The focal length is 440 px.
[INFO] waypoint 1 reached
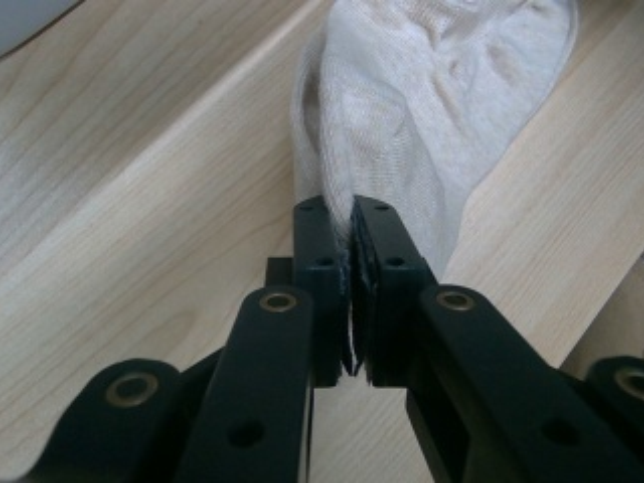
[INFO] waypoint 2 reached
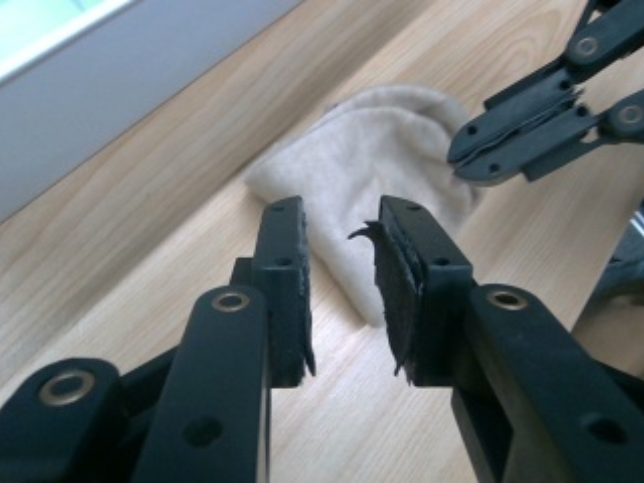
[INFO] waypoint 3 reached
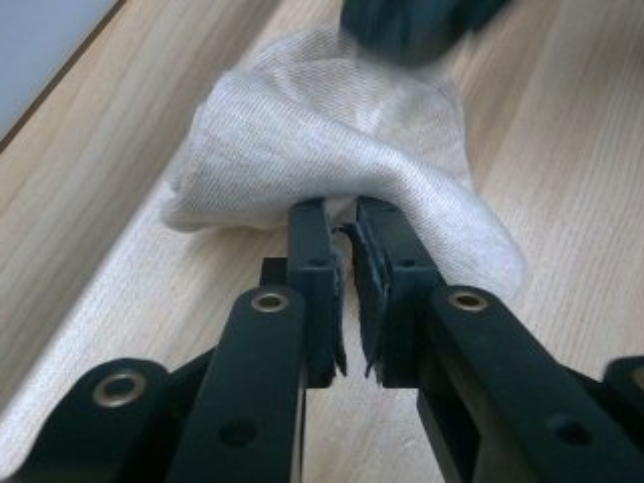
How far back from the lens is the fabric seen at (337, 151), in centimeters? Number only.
8.6
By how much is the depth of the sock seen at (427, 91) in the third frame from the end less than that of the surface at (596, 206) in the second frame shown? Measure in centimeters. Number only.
9.4
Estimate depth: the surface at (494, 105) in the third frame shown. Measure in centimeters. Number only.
15.9
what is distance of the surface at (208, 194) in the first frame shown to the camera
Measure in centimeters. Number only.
14.3
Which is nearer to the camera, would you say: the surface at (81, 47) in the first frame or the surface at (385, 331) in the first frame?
surface at (385, 331) in the first frame
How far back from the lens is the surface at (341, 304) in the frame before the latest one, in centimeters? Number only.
19.2
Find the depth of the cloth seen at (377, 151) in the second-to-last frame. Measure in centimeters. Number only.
20.0
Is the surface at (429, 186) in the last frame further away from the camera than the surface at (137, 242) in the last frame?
No.
